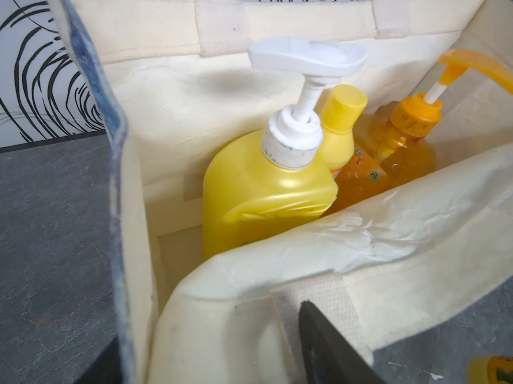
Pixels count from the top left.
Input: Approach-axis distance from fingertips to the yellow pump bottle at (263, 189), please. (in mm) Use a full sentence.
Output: Projected onto the approach axis, the distance from the fingertips to the yellow pump bottle at (263, 189) comes to 70 mm.
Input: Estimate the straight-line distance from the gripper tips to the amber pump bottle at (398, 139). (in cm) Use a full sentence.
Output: The separation between the fingertips and the amber pump bottle at (398, 139) measures 23.0 cm.
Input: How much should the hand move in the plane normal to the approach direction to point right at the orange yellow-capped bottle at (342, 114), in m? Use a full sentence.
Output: The alignment correction needed for the orange yellow-capped bottle at (342, 114) in the tool frame is 0.088 m to the right and 0.051 m up.
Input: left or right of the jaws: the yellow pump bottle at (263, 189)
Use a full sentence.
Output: Relative to the gripper, the yellow pump bottle at (263, 189) is on the right.
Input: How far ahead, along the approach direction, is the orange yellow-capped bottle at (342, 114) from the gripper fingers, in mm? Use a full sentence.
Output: Moving straight along its axis, the tool tip reaches the level of the orange yellow-capped bottle at (342, 114) after 116 mm.
